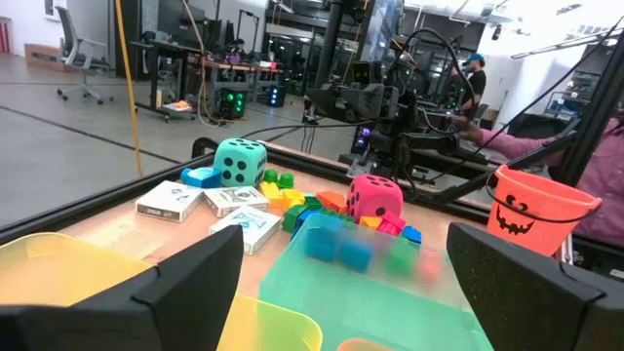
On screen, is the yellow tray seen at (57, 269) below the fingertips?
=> Yes.
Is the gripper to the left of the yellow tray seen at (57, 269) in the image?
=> No.
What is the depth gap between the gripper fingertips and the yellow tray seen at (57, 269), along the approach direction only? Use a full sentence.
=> The remaining forward travel before the fingers are even with the yellow tray seen at (57, 269) is 0.136m.
